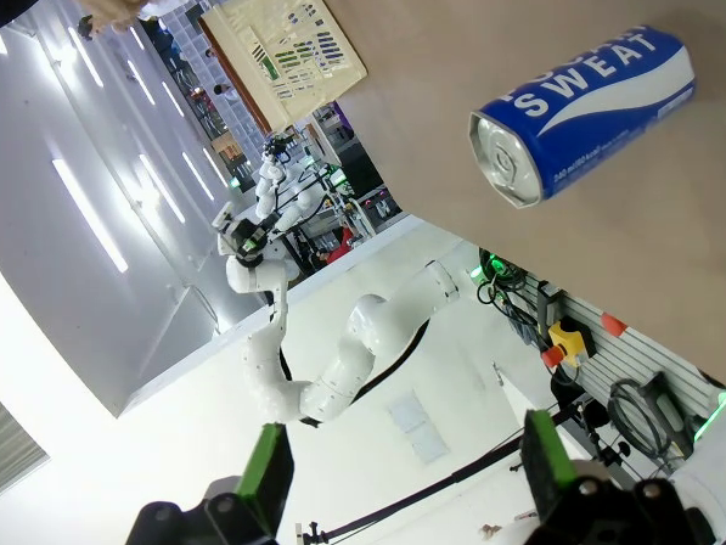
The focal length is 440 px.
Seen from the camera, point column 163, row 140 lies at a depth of 18.3 feet.
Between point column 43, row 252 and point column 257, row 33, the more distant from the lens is point column 43, row 252.
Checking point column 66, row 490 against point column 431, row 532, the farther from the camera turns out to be point column 431, row 532.
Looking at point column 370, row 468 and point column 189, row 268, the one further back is point column 189, row 268.
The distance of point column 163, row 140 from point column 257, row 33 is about 18.9 feet.
